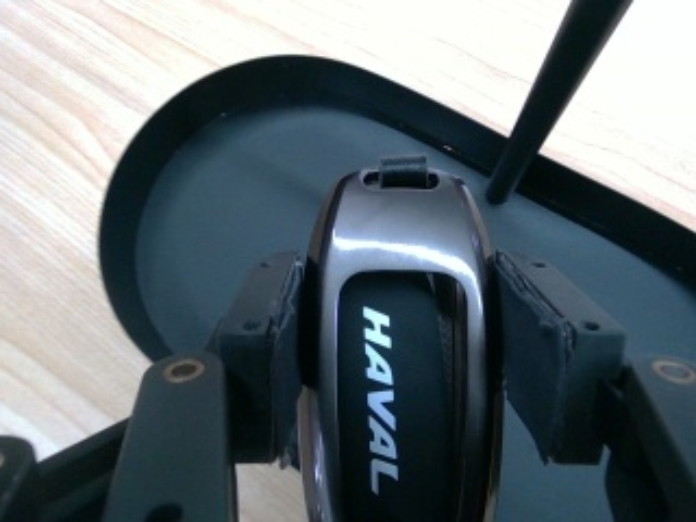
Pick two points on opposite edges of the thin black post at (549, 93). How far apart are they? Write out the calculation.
Physical span ≈ 1.1 cm
Opposite edges: (533, 84), (566, 104)
Span in pixels = √((566 − 533)² + (104 − 84)²) = 39 px
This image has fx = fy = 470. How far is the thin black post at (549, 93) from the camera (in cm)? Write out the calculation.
Distance from the camera = focal length × physical span / span in pixels = 470 × 1.1 / 39 = 13.3 cm
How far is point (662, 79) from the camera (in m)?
0.231
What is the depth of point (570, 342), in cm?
6.9
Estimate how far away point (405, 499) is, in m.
0.084
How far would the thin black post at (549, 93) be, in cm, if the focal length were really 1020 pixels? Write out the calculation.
Distance from the camera = focal length × physical span / span in pixels = 1020 × 1.1 / 39 = 28.8 cm
